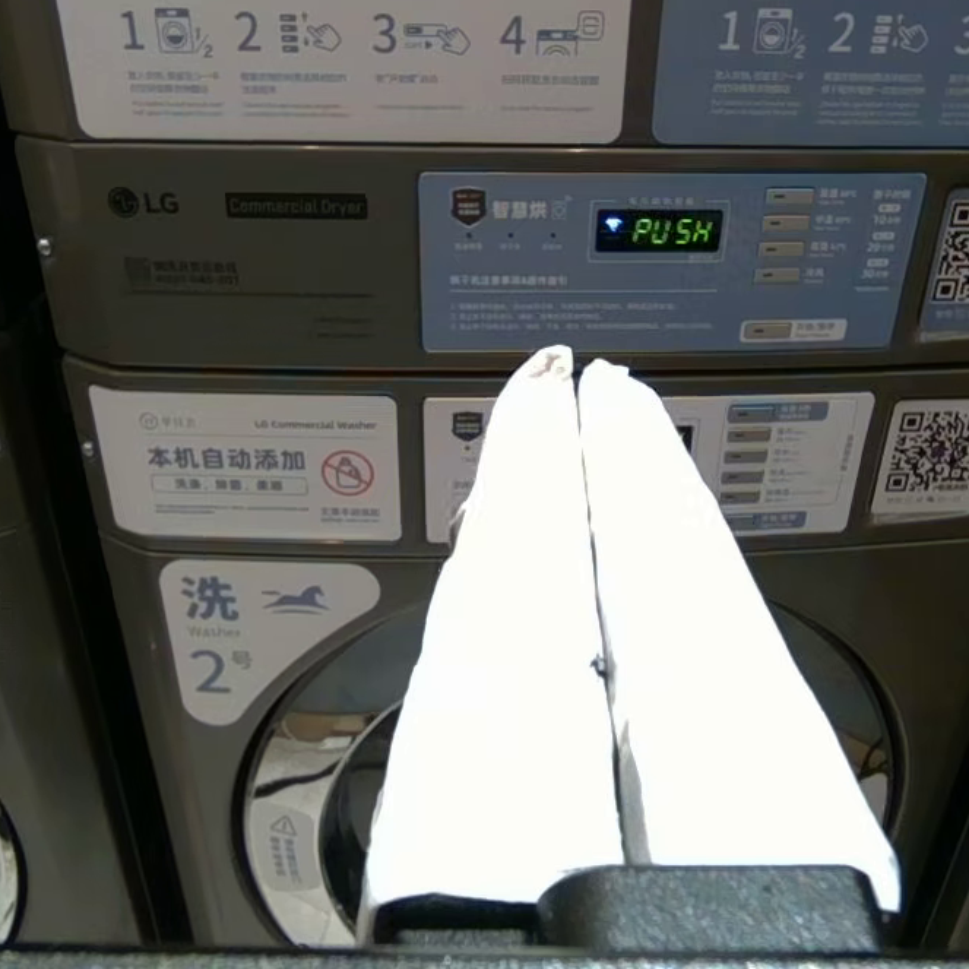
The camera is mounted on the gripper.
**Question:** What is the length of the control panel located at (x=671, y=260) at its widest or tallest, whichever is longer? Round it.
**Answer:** It comes to about 28 cm.

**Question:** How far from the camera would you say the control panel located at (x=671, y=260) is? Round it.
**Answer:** The control panel located at (x=671, y=260) sits about 53 cm away.

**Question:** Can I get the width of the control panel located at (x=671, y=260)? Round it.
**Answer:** Close to 10 cm.

